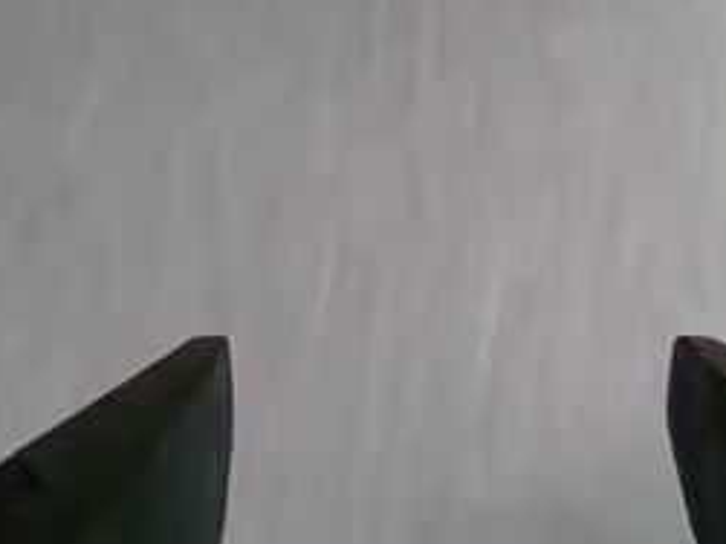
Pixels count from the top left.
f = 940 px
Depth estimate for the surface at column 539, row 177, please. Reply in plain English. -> The z-distance from the camera to the surface at column 539, row 177 is 21.4 centimeters.
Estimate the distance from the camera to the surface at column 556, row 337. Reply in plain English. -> The range from the camera to the surface at column 556, row 337 is 20.3 centimeters.
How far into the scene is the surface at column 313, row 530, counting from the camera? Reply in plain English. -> In this image, the depth of the surface at column 313, row 530 is roughly 21.2 centimeters.
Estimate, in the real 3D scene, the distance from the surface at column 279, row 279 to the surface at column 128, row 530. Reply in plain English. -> The segment joining the surface at column 279, row 279 and the surface at column 128, row 530 has a length of 16.0 centimeters.
